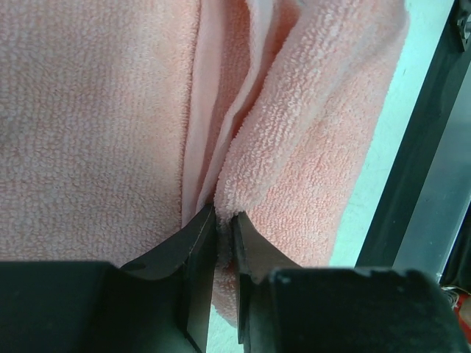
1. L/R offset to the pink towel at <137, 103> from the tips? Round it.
4cm left
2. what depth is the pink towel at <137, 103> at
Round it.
roughly 12cm
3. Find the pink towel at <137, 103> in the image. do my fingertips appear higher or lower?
lower
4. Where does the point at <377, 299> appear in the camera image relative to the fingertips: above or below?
below
